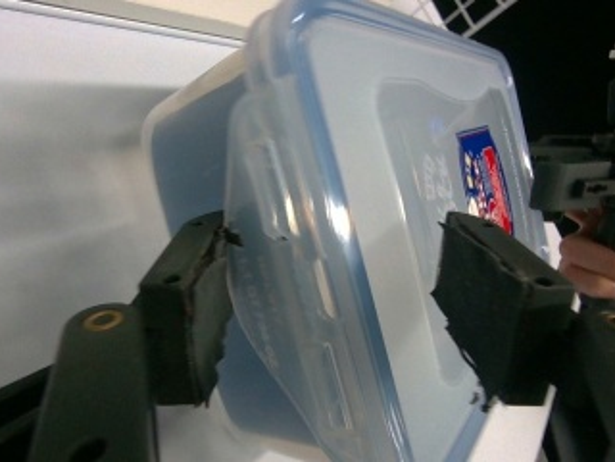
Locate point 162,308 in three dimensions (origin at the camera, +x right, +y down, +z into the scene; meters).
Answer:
(-0.025, 0.014, 0.072)

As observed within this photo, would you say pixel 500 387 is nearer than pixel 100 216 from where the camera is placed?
Yes

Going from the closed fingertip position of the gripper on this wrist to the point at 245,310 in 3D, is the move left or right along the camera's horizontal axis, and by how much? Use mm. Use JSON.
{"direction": "left", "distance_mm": 22}

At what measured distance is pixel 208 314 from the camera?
3.20 inches

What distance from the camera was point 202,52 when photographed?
202 millimetres

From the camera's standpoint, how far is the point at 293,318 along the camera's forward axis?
91 mm

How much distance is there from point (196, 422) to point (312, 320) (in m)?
0.062

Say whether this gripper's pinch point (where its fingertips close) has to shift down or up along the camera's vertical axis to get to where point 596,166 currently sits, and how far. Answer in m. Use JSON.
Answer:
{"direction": "up", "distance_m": 0.040}

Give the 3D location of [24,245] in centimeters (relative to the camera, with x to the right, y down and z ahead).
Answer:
(-8.1, 0.4, 11.7)

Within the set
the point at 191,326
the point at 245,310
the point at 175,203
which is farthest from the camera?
the point at 175,203

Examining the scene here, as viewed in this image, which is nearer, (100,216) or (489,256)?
(489,256)

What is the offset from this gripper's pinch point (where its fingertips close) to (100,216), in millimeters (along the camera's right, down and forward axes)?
(-75, -12, 22)

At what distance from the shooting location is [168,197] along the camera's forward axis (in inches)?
5.18

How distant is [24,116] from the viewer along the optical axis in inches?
5.14

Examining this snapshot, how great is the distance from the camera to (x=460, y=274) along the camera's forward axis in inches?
3.73

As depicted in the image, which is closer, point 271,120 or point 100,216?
point 271,120

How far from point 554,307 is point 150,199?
5.11 inches

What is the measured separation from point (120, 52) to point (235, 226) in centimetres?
11.9

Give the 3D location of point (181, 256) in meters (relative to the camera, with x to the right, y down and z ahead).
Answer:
(-0.025, 0.005, 0.082)

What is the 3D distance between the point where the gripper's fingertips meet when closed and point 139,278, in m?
0.067

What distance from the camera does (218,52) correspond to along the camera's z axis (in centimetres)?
21.1

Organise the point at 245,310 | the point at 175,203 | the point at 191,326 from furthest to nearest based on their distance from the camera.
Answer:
1. the point at 175,203
2. the point at 245,310
3. the point at 191,326

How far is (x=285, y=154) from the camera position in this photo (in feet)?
0.267

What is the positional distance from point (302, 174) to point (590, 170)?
0.198 metres

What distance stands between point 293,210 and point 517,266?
4.4 centimetres

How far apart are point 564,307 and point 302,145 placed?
5.5cm

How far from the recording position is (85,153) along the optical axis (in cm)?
14.0
